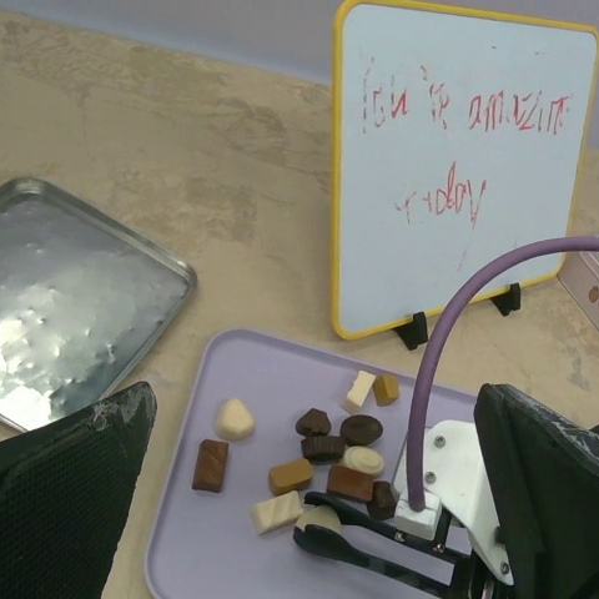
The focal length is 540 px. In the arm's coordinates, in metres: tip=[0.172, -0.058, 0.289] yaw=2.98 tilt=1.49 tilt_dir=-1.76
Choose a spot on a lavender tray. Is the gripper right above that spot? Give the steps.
Lavender tray: at (192, 549)
Spot straight below the gripper: (189, 577)
Error right in the image: about 0.000 m
Error up in the image: about 0.018 m
Image right, in the arm's axes = (cos(yaw), sin(yaw)) = (cos(2.98), sin(2.98)) = (-0.987, 0.161)
Image up, in the arm's axes = (-sin(yaw), cos(yaw)) = (-0.161, -0.987)
Move = error right * image right + error up * image up = 0.000 * (-0.987, 0.161) + 0.018 * (-0.161, -0.987) = (-0.003, -0.018) m
Goal = tip + move = (0.172, -0.058) + (-0.003, -0.018) = (0.169, -0.076) m
Length of the move = sqrt((-0.003)^2 + (-0.018)^2) = 0.018 m
Lined up (within 0.02 m)? 0.018 < 0.02, so yes
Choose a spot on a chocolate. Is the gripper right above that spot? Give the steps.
Chocolate: at (323, 456)
Spot straight below the gripper: (189, 577)
Error right in the image: about 0.087 m
Error up in the image: about 0.093 m
Image right, in the arm's axes = (cos(yaw), sin(yaw)) = (cos(2.98), sin(2.98)) = (-0.987, 0.161)
Image up, in the arm's axes = (-sin(yaw), cos(yaw)) = (-0.161, -0.987)
Move = error right * image right + error up * image up = 0.087 * (-0.987, 0.161) + 0.093 * (-0.161, -0.987) = (-0.101, -0.078) m
Goal = tip + move = (0.172, -0.058) + (-0.101, -0.078) = (0.071, -0.136) m
Length of the move = sqrt((-0.101)^2 + (-0.078)^2) = 0.128 m
Lined up (within 0.02 m)? 0.128 >= 0.02, so no
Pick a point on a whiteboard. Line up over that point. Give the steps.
Whiteboard: at (468, 175)
Spot straight below the gripper: (189, 577)
Error right in the image: about 0.182 m
Error up in the image: about 0.341 m
Image right, in the arm's axes = (cos(yaw), sin(yaw)) = (cos(2.98), sin(2.98)) = (-0.987, 0.161)
Image up, in the arm's axes = (-sin(yaw), cos(yaw)) = (-0.161, -0.987)
Move = error right * image right + error up * image up = 0.182 * (-0.987, 0.161) + 0.341 * (-0.161, -0.987) = (-0.235, -0.307) m
Goal = tip + move = (0.172, -0.058) + (-0.235, -0.307) = (-0.063, -0.365) m
Length of the move = sqrt((-0.235)^2 + (-0.307)^2) = 0.387 m
Lined up to begin with (within 0.02 m)? 0.387 >= 0.02, so no
